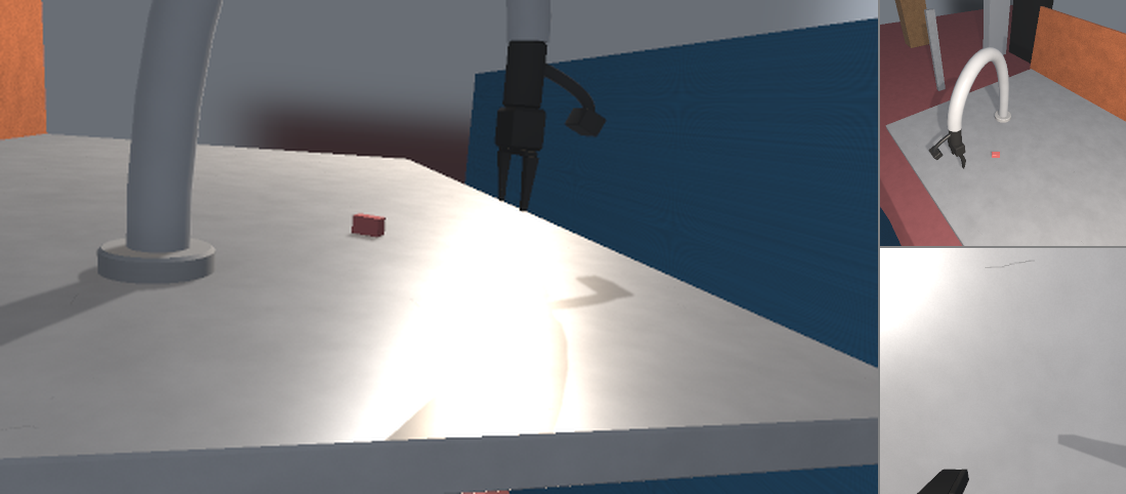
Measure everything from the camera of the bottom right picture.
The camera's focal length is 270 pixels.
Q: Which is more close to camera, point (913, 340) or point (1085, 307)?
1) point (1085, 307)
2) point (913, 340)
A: 1) point (1085, 307)
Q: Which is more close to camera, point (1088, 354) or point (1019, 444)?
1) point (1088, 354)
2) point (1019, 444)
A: 1) point (1088, 354)
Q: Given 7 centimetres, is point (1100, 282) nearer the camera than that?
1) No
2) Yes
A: 1) No
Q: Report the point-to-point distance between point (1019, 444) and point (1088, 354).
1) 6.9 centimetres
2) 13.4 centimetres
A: 1) 6.9 centimetres
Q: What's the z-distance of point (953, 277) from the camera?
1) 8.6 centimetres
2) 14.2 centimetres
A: 2) 14.2 centimetres
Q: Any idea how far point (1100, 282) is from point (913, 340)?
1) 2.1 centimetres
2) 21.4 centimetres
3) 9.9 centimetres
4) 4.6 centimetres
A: 3) 9.9 centimetres
